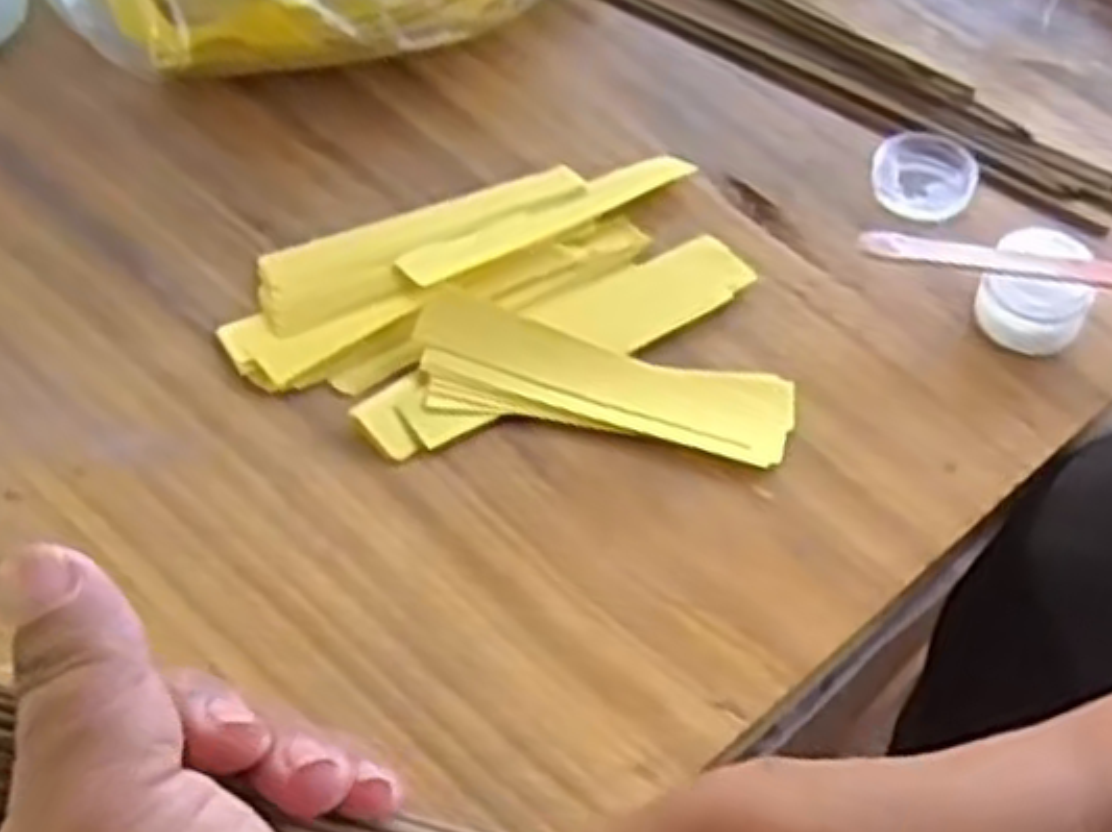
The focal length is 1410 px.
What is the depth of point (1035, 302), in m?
0.46
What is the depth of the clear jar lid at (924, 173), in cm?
51.3
